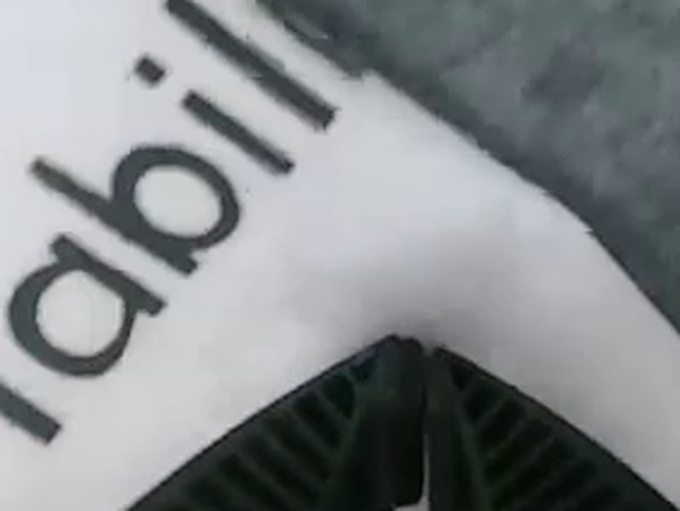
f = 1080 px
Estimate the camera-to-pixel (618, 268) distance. 0.118 meters.
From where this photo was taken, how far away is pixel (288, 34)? 0.110 meters.
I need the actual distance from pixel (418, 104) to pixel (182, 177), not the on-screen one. 0.025 meters.
